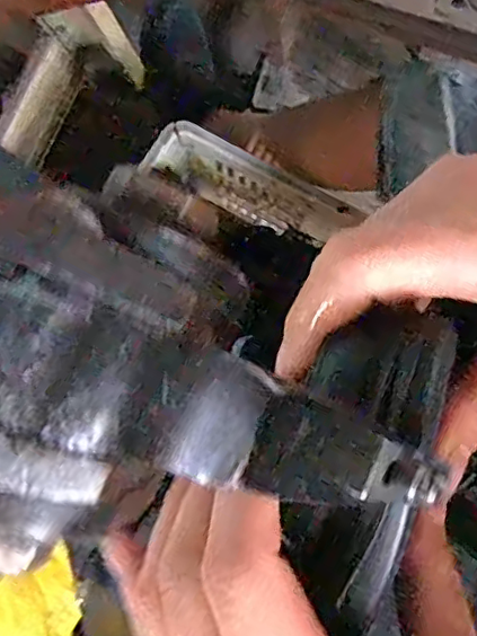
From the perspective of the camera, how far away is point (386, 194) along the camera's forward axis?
65.0cm

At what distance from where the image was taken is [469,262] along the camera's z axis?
0.568ft

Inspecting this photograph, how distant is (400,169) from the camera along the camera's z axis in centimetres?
61.1

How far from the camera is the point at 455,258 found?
0.174m

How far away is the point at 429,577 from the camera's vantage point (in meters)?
0.196

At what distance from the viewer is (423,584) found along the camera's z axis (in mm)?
194

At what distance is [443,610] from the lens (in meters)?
0.191

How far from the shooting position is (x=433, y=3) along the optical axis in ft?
3.753

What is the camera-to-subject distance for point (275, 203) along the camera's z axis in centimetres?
87.0
